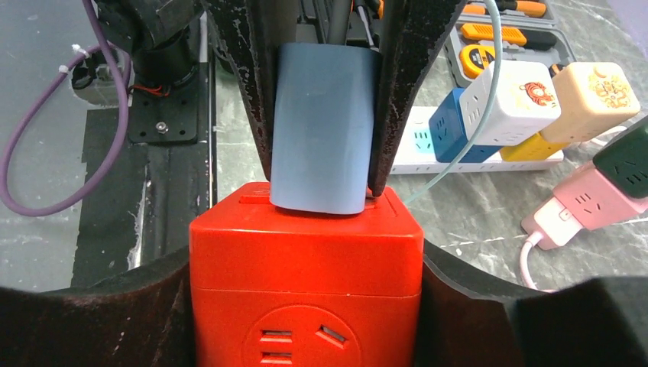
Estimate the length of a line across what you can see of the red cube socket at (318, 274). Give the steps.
True span ≈ 5.7 cm
Edges: (190, 274), (421, 274)
Span in pixels = 421 − 190 = 231 px
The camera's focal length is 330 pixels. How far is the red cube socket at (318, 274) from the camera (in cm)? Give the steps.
Distance = focal length × true span / span in pixels = 330 × 5.7 / 231 = 8.1 cm
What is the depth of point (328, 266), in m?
0.079
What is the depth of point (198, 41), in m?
0.418
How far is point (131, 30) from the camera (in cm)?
28.2
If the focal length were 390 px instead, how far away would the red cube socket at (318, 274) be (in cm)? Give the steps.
Distance = focal length × true span / span in pixels = 390 × 5.7 / 231 = 9.6 cm
